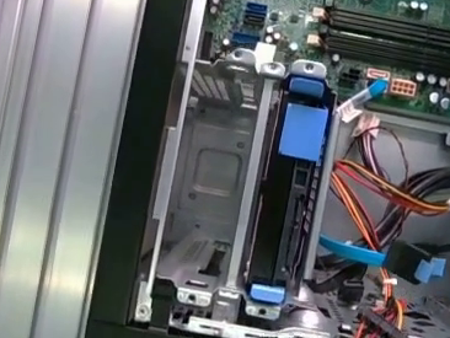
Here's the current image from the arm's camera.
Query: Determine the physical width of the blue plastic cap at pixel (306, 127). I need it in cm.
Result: About 2.2 cm.
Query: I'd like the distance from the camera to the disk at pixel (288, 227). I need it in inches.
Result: Close to 9.9 in.
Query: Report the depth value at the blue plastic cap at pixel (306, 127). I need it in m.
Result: I'd estimate 0.246 m.
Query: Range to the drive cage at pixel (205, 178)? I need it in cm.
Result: That's 40.6 cm.
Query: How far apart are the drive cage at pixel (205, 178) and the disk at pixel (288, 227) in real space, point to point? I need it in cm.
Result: Approximately 16.6 cm.
